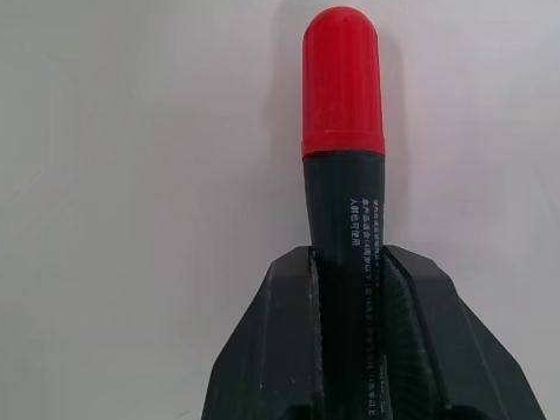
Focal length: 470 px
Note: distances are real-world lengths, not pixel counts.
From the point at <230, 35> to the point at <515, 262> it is 8.4 centimeters.
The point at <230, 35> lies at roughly 10.9 centimeters from the camera.
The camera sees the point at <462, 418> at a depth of 5.7 centimeters.
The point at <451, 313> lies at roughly 6.9 centimeters from the camera.
